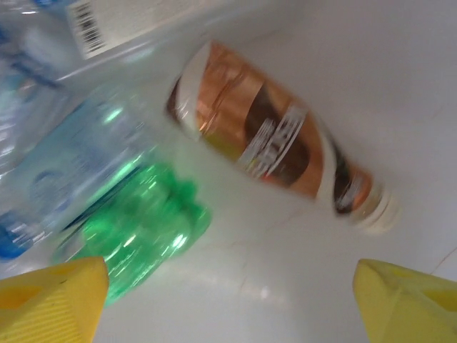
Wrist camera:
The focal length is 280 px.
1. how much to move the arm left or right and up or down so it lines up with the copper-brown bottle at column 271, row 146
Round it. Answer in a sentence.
Move the gripper 0.02 m to the right and 0.01 m up.
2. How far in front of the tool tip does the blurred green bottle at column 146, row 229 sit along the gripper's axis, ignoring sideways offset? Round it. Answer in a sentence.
The blurred green bottle at column 146, row 229 is 0.07 m ahead.
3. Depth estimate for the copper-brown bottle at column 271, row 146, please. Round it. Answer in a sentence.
The depth is 0.16 m.
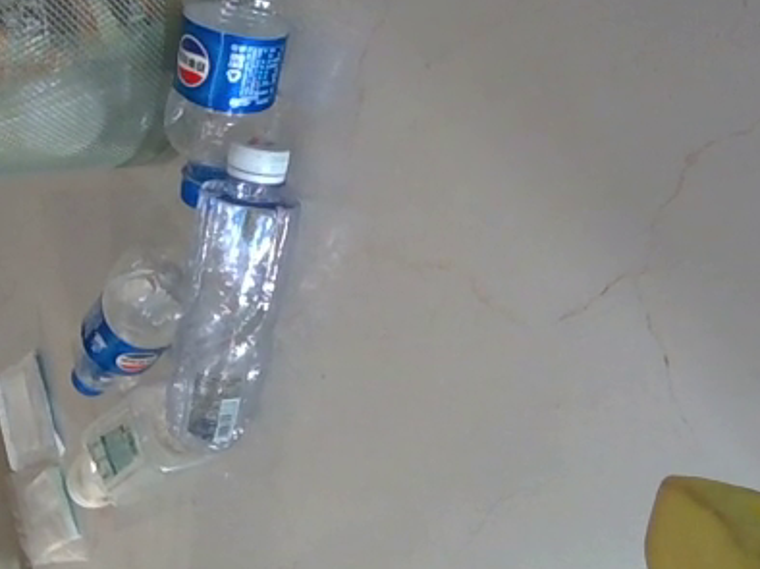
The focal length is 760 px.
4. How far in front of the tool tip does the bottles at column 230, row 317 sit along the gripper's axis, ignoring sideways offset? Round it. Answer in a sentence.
The bottles at column 230, row 317 are 0.28 m ahead.
